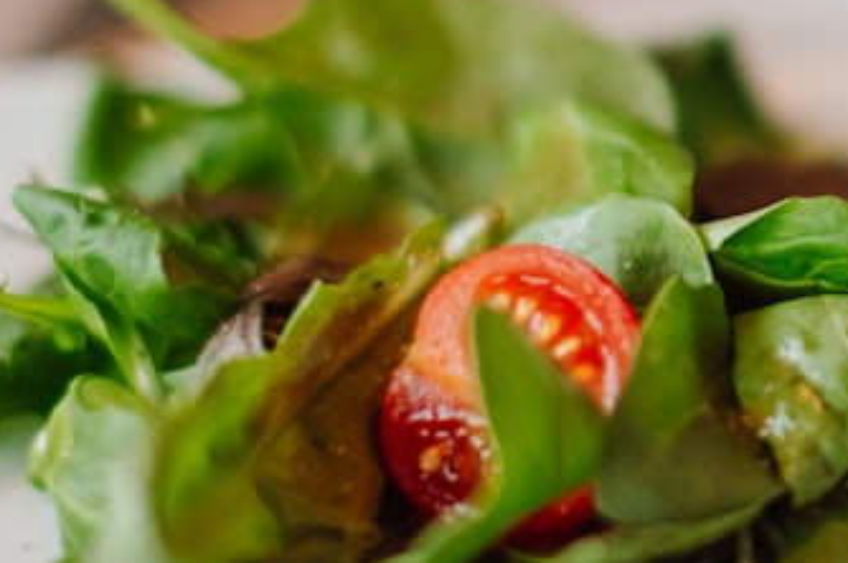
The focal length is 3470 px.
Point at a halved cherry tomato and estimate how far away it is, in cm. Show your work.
Pixel: (453, 389)
Opposite edges: (412, 503), (577, 257)
Apparent size = √((577 - 412)² + (503 - 257)²) = 296 px
Actual size ≈ 2.7 cm
Distance = focal length × actual size / apparent size = 3470 × 2.7 / 296 = 31.7 cm
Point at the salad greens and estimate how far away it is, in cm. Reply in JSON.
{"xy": [323, 303], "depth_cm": 31.6}
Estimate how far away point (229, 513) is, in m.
0.29
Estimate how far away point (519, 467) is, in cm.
29.2
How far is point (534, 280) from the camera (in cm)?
31.5
